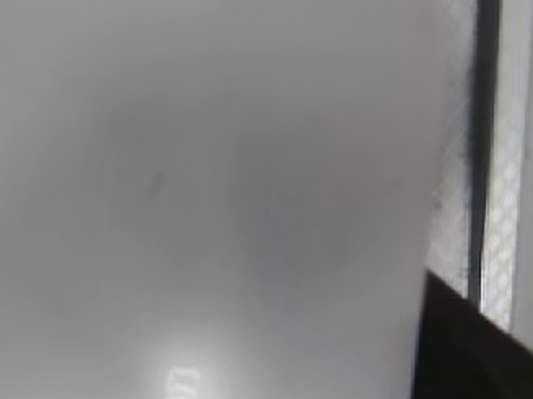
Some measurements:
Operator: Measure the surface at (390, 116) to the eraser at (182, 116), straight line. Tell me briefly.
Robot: approx 2.4 cm
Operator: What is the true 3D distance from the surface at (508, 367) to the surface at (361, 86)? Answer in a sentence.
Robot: That's roughly 3.4 cm.
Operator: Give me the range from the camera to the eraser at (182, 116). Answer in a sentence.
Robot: I'd estimate 9.1 cm.
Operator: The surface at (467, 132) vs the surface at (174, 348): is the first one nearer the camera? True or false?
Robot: False
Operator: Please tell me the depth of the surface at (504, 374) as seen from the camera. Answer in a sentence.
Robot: It's about 9.0 cm away.
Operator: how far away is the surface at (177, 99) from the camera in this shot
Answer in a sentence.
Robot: It's roughly 9.1 cm from the lens.
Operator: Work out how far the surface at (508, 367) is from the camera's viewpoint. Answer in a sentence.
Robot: The depth is 9.1 cm.
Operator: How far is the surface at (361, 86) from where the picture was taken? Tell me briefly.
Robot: Close to 9.2 cm.
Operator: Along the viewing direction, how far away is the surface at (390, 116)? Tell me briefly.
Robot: About 9.4 cm.
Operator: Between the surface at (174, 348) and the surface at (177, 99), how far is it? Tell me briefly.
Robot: Roughly 3.3 cm in a straight line.
